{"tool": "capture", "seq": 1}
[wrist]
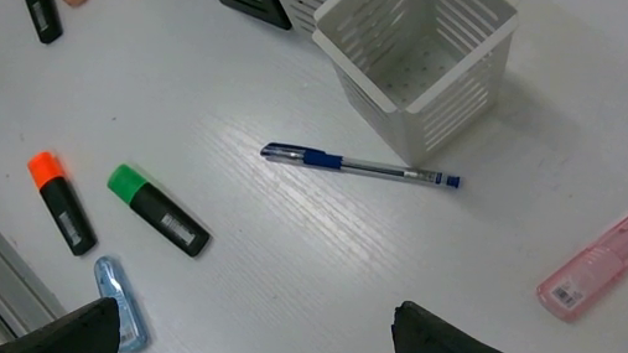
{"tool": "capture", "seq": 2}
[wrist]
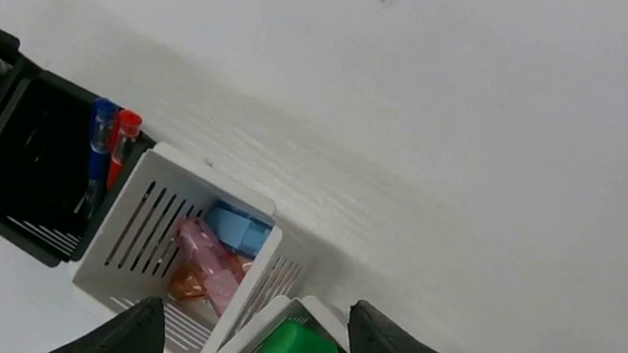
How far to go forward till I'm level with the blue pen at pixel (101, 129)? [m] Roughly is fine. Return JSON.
{"value_m": 0.11}
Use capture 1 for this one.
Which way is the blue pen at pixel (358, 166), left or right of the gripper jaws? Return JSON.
{"value": "right"}
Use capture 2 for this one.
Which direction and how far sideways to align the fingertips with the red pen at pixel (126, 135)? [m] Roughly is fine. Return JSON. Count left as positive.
{"left_m": 0.06}
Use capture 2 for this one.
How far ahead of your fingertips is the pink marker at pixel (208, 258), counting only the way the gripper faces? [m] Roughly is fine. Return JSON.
{"value_m": 0.10}
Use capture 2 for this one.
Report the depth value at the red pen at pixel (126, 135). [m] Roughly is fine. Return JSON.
{"value_m": 0.22}
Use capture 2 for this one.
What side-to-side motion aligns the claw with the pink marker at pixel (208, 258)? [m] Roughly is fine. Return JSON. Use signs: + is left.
{"left_m": 0.03}
